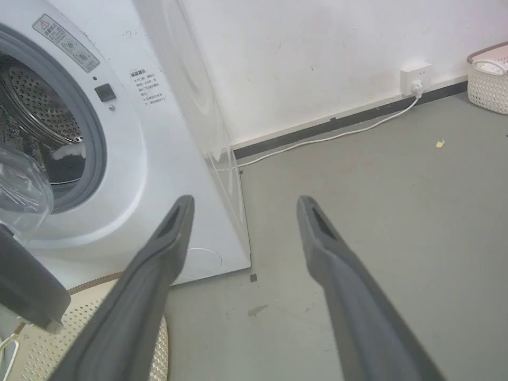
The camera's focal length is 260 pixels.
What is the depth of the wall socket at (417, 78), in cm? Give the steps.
Real size ≈ 10.7 cm
Edge pixels: (400, 81), (432, 76)
Size in the image = √((432 − 400)² + (81 − 76)²) = 32 px
Distance from the camera = focal length × real size ÷ size in the image = 260 × 10.7 ÷ 32 = 86.9 cm
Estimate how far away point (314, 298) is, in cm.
55.3
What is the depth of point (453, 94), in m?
0.953
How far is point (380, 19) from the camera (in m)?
0.800
